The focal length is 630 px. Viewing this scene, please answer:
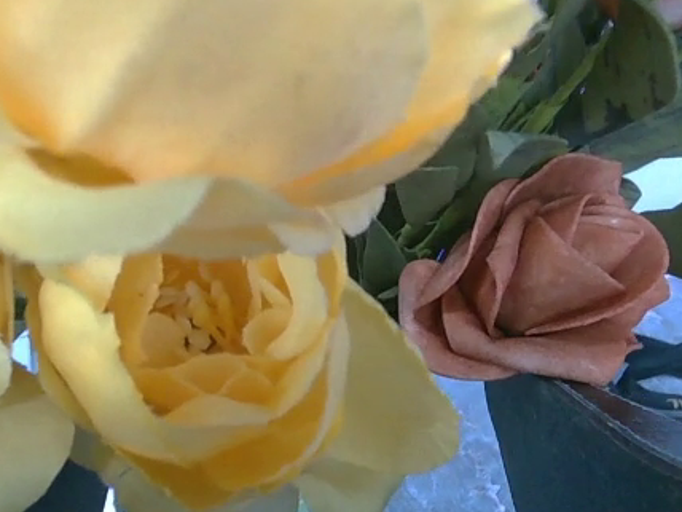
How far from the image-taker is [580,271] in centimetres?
10.8

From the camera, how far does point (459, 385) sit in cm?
46.2

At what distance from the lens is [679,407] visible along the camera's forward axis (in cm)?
45.2

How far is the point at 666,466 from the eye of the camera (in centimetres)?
7.7

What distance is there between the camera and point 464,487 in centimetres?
41.2

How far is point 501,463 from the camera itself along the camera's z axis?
1.391 feet

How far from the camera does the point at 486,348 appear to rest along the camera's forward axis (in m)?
0.112

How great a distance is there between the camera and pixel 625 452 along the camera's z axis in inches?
3.36

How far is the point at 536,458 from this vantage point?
11.8cm
